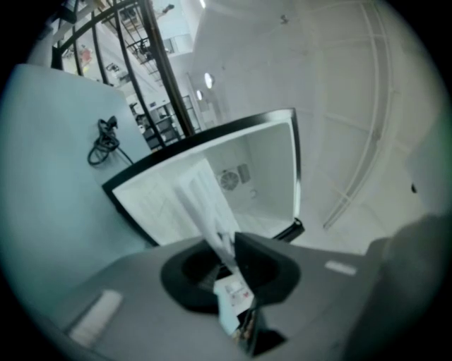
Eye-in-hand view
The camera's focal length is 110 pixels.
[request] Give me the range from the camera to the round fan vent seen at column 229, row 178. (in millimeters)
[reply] 436 millimeters
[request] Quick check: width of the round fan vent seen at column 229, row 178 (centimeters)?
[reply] 8.0 centimeters
